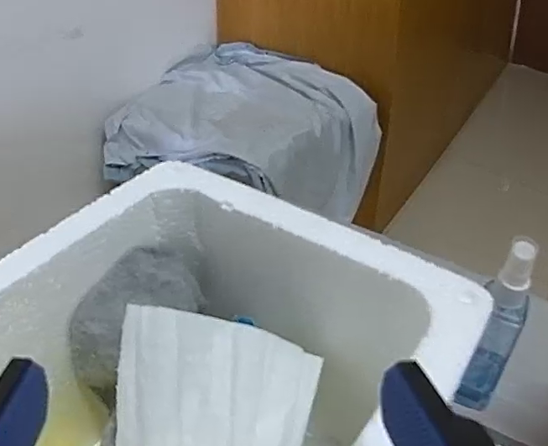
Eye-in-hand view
Looking through the camera, the grey cloth seen at (103, 312) is about 0.223 m away.
From where the picture was taken, the small spray bottle seen at (498, 329) is about 0.293 m away.
The camera's distance to pixel (45, 325) comes out to 0.209 m.
The distance of the small spray bottle seen at (498, 329) from the grey cloth seen at (103, 312) is about 0.230 m.
Of pixel (400, 35) and pixel (297, 445), nearest the camera position is pixel (297, 445).
The distance from the camera to pixel (492, 65) is 2.701 m.
Measured from the camera, pixel (206, 207) is 0.249 m away.
Of pixel (446, 156) and pixel (23, 139), the more distant from the viewpoint is pixel (446, 156).
